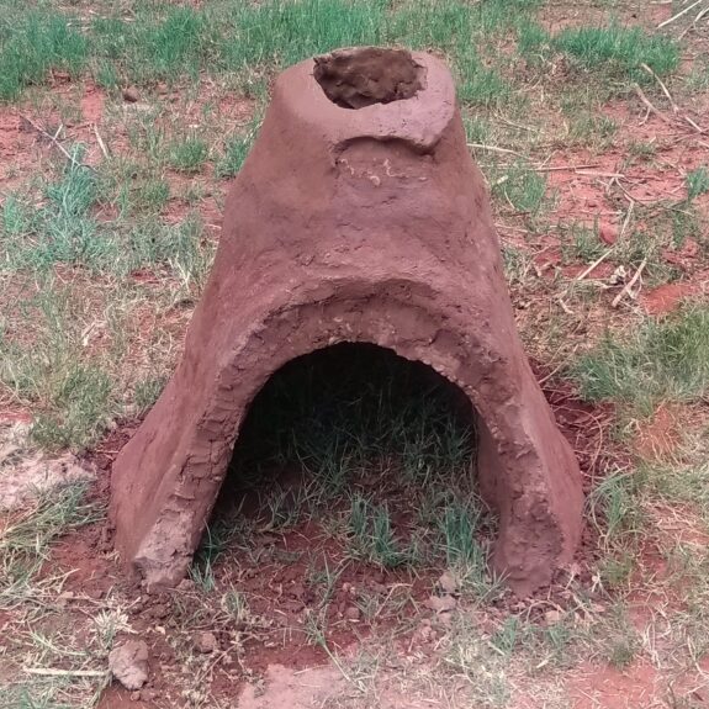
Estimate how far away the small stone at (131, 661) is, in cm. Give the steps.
Opposite edges: (128, 638), (128, 689)
Physical size ≈ 12.8 cm
Size in pixels = 689 - 638 = 51 px
Focal length ≈ 1080 px
Distance = focal length × physical size / size in pixels = 1080 × 12.8 / 51 = 271.1 cm
